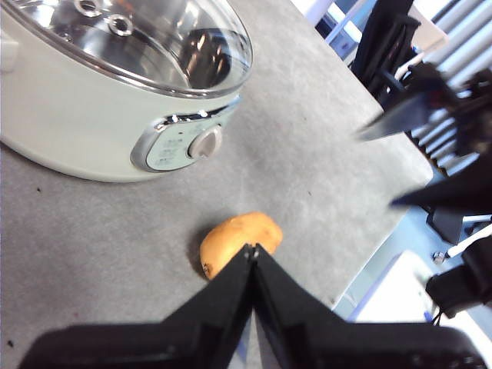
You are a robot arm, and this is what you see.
Question: Someone faces the lens and wants the knob. Starting from the lid, which way should they reach, their right or left?
a. left b. right
Answer: a

Question: After mirroring the image left-to-right, is the lid on the left or right side?
a. left b. right
Answer: b

